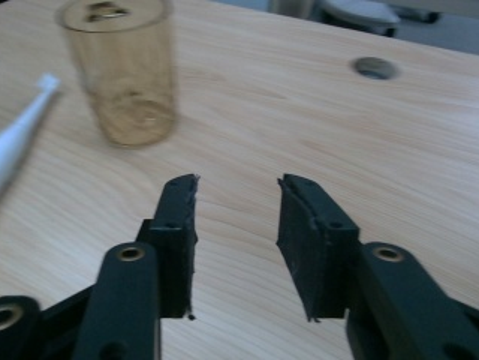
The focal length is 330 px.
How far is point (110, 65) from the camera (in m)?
0.223
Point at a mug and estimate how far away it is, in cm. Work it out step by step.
Position in the image: (121, 71)
Opposite edges: (78, 74), (175, 70)
Span in pixels = √((175 - 78)² + (74 - 70)²) = 97 px
Real span ≈ 7.2 cm
Distance from the camera = focal length · real span / span in pixels = 330 · 7.2 / 97 = 24.5 cm
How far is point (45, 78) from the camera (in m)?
0.355
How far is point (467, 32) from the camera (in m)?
1.618
